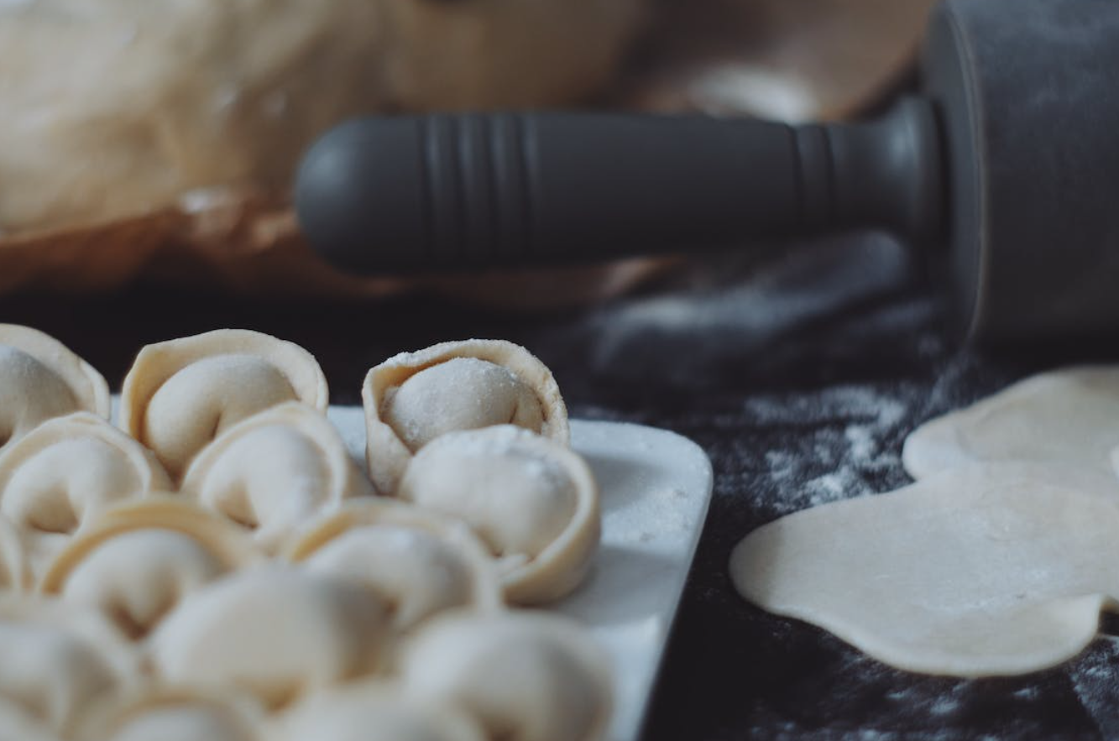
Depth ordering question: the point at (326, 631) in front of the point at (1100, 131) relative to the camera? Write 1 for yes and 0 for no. 1
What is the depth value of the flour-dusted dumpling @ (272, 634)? 11.6 inches
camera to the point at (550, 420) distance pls 14.7 inches
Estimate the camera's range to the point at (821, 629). 14.0 inches
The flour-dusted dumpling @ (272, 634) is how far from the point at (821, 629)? 4.2 inches
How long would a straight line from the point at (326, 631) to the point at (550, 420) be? 3.5 inches
